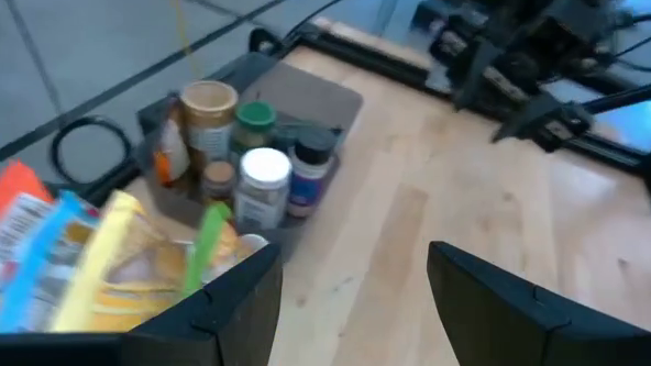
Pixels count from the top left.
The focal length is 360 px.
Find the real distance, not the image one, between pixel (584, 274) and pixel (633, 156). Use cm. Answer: 36.9
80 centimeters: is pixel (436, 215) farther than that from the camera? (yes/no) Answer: no
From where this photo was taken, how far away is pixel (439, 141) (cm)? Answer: 62.4
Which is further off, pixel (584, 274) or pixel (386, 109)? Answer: pixel (386, 109)
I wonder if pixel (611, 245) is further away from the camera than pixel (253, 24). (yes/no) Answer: no
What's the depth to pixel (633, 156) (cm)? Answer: 69.0
